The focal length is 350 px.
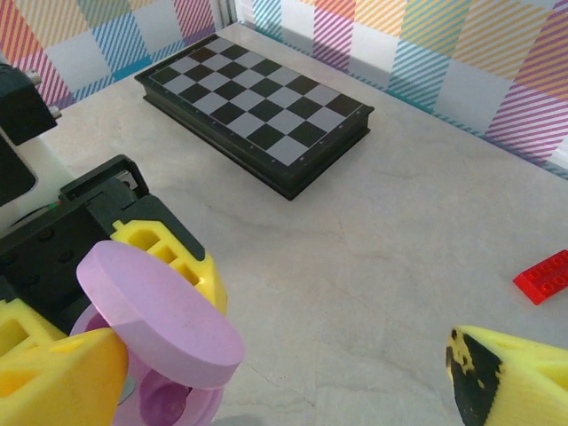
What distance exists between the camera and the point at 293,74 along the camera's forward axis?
21.88 inches

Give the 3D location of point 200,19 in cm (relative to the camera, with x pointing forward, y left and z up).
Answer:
(76.9, 17.7, 43.2)

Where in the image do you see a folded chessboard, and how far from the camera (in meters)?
(257, 111), 0.508 meters

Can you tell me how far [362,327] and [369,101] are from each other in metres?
0.373

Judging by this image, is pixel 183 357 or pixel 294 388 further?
pixel 294 388

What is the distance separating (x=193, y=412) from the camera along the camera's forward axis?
0.340ft

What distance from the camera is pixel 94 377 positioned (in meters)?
0.079

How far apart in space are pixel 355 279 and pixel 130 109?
475 mm

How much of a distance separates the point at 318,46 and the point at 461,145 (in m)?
0.332

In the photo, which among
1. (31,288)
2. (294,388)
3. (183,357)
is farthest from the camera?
(294,388)

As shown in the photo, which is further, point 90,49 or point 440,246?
point 90,49

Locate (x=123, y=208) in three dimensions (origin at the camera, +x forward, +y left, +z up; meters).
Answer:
(0.149, 0.067, 0.003)

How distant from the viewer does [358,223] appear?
0.431 m

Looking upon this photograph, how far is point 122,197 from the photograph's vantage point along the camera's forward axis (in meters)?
0.153

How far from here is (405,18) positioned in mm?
507

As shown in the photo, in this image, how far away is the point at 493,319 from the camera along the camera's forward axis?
35.2cm

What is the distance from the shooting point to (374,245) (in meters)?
0.411

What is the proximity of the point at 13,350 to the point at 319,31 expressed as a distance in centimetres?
66.6
